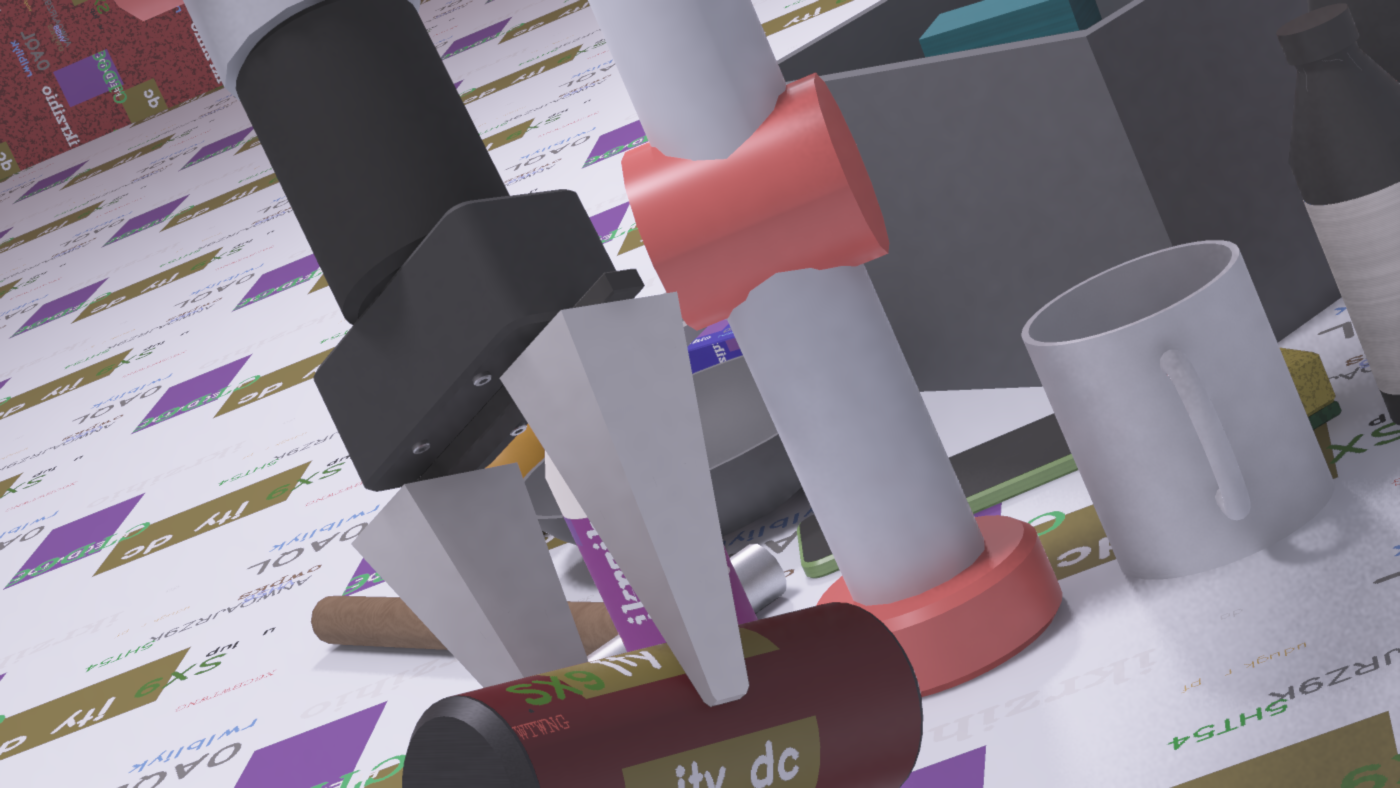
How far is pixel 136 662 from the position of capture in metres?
1.91

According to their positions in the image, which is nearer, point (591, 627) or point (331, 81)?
point (331, 81)

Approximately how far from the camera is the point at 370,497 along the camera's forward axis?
2033mm

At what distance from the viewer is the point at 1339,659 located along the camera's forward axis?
1.22m

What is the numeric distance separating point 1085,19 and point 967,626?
0.50m

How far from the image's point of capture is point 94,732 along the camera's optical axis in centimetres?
181.2

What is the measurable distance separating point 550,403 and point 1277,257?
2.584 ft

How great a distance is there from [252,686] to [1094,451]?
577 mm

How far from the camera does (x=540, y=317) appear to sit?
0.86 meters

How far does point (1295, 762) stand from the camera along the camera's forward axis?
1.15 m

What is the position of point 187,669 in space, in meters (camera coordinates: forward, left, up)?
(1.850, 0.274, -0.147)

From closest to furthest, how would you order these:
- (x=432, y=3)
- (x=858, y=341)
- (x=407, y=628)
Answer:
(x=858, y=341) < (x=407, y=628) < (x=432, y=3)

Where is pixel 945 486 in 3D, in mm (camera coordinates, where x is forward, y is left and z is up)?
(1359, -96, -36)

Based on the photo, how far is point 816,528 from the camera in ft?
5.20

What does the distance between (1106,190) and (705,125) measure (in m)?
0.31

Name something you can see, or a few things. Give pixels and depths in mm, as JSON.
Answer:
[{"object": "bottle", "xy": [1351, 176], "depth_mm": 1364}]

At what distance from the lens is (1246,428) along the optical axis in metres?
1.34
